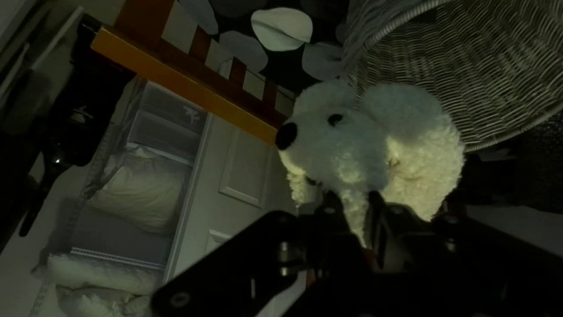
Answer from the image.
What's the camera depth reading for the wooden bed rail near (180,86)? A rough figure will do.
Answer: 628 mm or so.
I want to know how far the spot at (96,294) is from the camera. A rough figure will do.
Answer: About 1208 mm.
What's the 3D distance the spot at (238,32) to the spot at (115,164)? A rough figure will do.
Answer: The distance is about 1019 mm.
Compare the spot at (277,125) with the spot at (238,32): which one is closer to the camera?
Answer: The spot at (238,32) is nearer.
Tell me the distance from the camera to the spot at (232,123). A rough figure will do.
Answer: Somewhere near 725 mm.
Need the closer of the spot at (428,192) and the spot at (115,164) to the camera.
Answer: The spot at (428,192) is nearer the lens.
